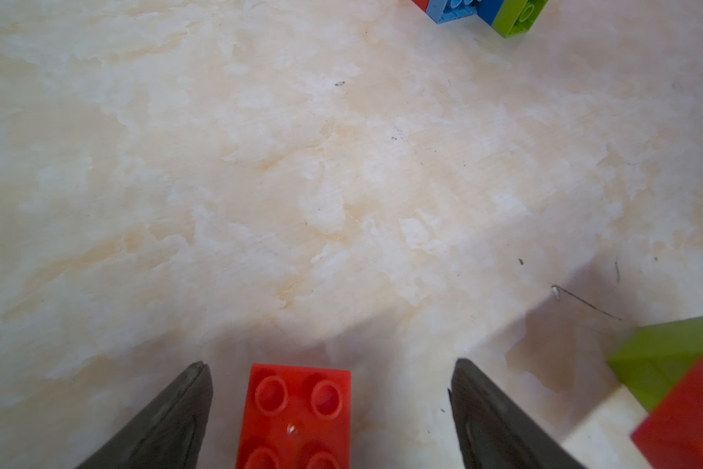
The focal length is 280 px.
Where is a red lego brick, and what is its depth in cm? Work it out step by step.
Location: (296, 425)
Endpoints: (243, 423), (350, 425)
Size in the image = √((350 − 243)² + (425 − 423)²) = 107 px
True size ≈ 3.2 cm
Distance from the camera = focal length × true size ÷ size in the image = 280 × 3.2 ÷ 107 = 8.4 cm
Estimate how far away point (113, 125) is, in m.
0.175
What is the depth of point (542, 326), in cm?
14.1
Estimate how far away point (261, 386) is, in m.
0.087
